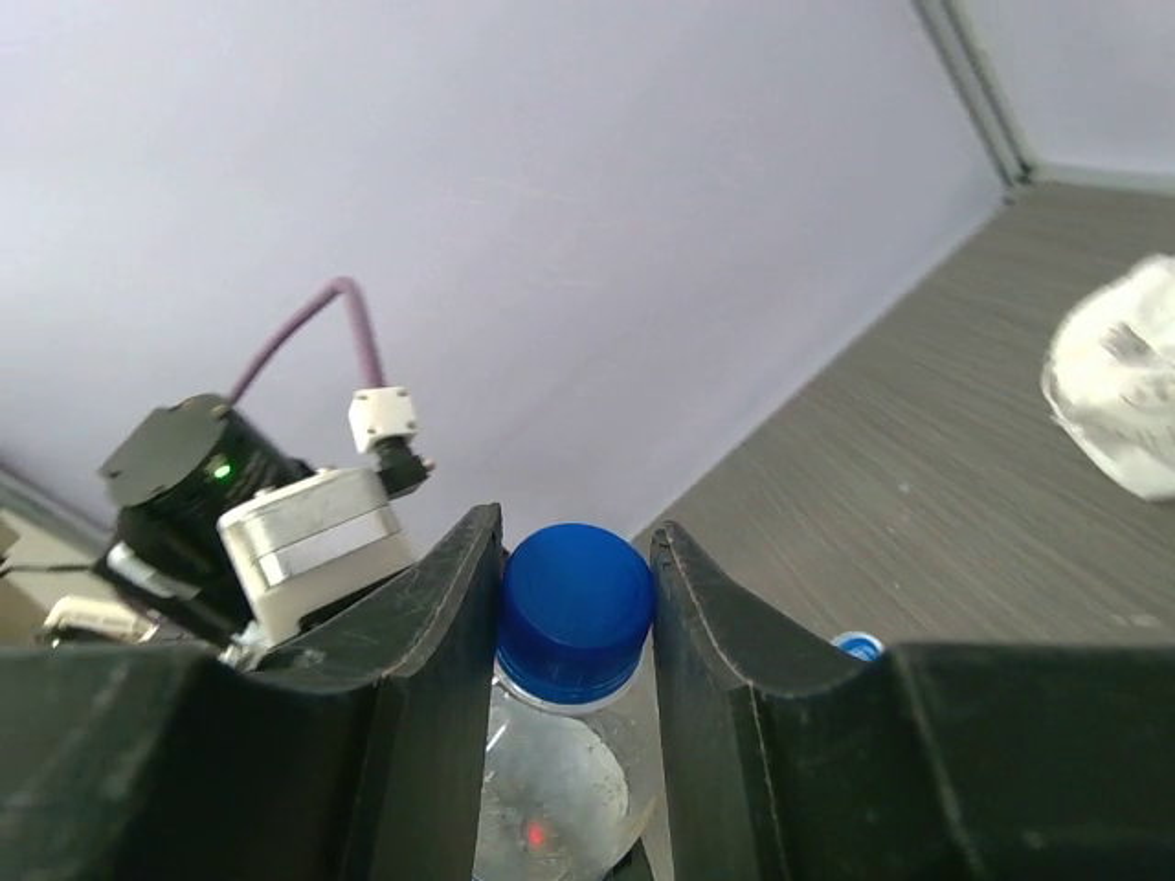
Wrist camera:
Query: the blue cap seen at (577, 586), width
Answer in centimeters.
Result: Looks like 2.6 cm.
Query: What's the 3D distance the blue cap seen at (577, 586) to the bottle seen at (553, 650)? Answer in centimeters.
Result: About 1.2 cm apart.
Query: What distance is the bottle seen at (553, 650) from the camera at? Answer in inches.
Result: Approximately 4.9 in.
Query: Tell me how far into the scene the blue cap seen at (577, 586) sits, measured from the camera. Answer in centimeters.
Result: Its depth is about 13.1 cm.
